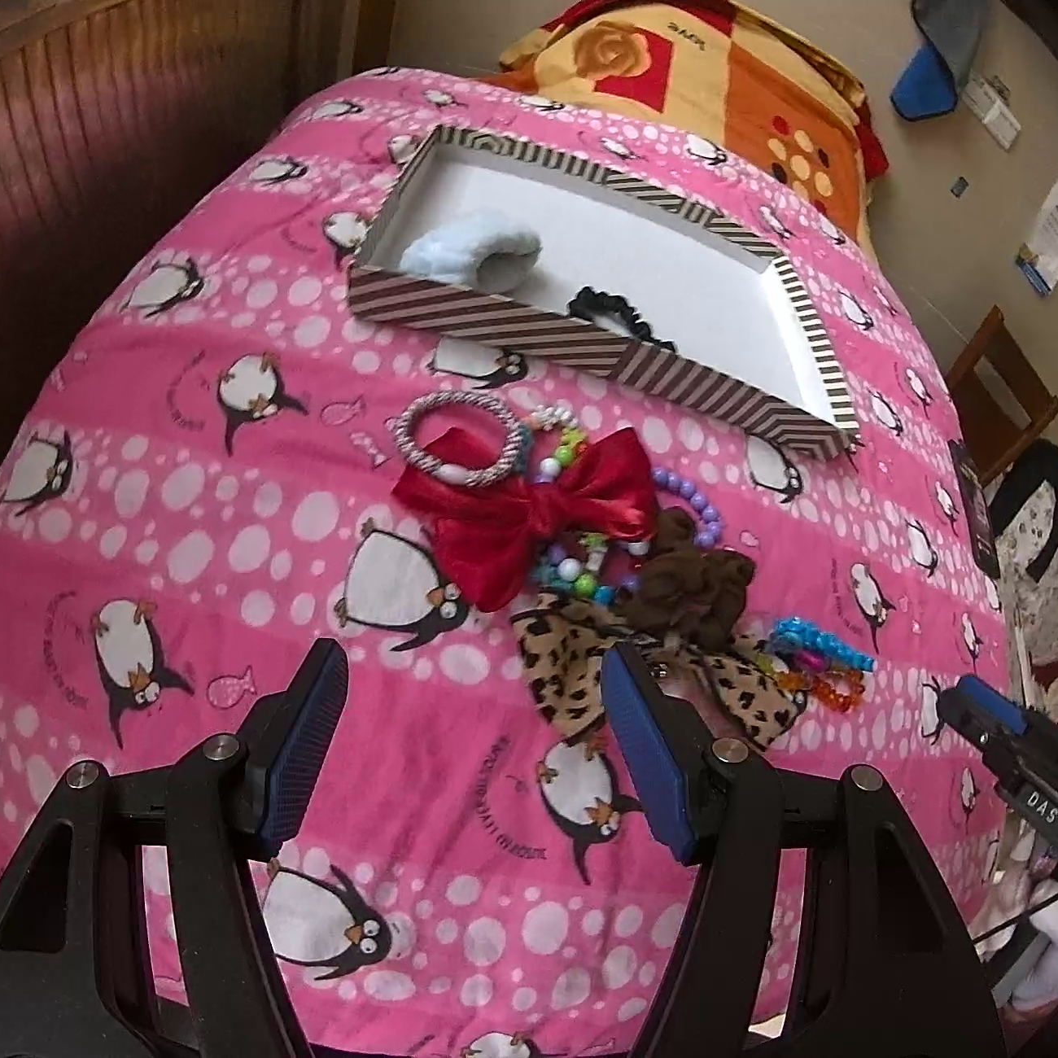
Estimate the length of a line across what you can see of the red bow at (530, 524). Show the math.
Physical size: about 9.6 cm
Edge pixels: (432, 541), (656, 503)
Size in pixels = sqrt((656 - 432)^2 + (541 - 503)^2) = 227 px
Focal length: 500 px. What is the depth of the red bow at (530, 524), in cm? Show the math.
Distance = focal length * physical size / size in pixels = 500 * 9.6 / 227 = 21.1 cm
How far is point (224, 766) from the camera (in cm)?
6.8
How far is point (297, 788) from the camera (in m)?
0.08
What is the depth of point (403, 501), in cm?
20.6
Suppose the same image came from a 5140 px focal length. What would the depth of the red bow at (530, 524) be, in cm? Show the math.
Distance = focal length * physical size / size in pixels = 5140 * 9.6 / 227 = 217.4 cm
